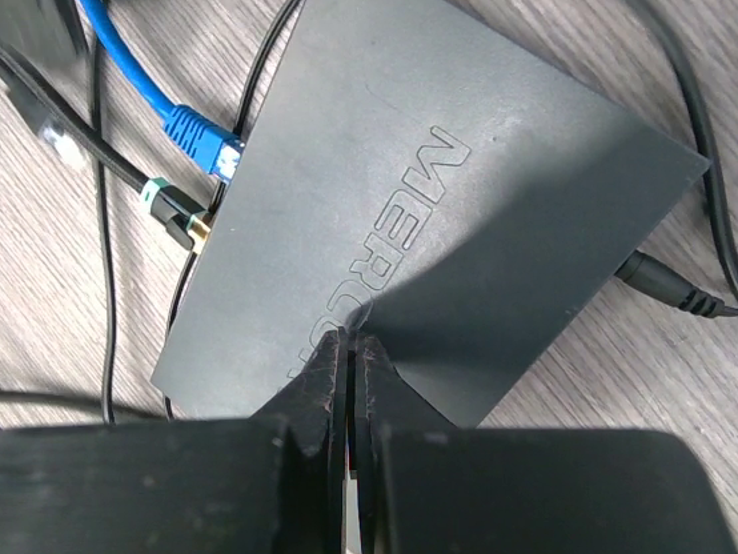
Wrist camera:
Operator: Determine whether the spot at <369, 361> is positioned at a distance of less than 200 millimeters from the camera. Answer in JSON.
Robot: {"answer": true}
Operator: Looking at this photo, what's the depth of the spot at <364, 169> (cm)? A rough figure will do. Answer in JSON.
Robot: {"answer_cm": 14}
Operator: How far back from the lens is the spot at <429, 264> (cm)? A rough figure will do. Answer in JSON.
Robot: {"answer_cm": 14}
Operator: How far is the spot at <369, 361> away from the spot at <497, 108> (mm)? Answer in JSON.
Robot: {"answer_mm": 65}
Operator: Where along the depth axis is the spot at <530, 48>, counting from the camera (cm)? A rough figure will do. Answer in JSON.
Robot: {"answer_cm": 14}
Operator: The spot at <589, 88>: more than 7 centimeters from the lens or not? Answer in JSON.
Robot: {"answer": true}
